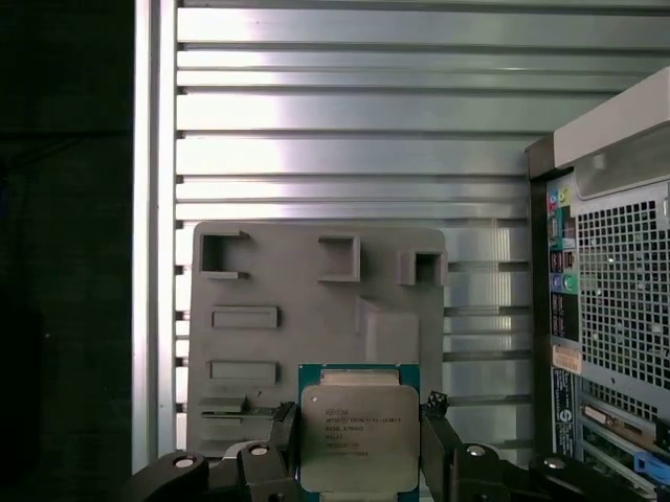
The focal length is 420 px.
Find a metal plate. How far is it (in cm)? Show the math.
Position in the image: (359, 445)
Edges: (302, 439), (419, 439)
Size in the image = 419 - 302 = 117 px
True size ≈ 4.2 cm
Depth = focal length * true size / size in the image = 420 * 4.2 / 117 = 15.1 cm
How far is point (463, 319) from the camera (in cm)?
37.0
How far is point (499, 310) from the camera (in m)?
0.371
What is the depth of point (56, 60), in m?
1.187
